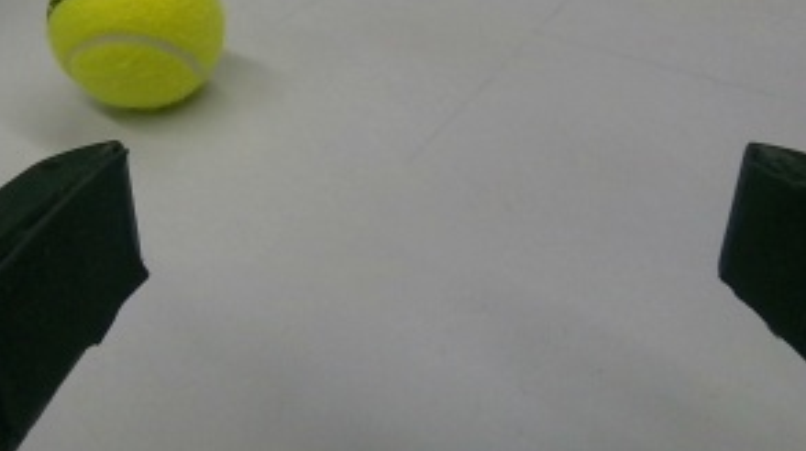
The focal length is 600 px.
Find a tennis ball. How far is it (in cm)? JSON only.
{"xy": [133, 4], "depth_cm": 21.0}
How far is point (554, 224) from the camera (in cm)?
20.1
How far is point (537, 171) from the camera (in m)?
0.223
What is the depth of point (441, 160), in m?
0.226
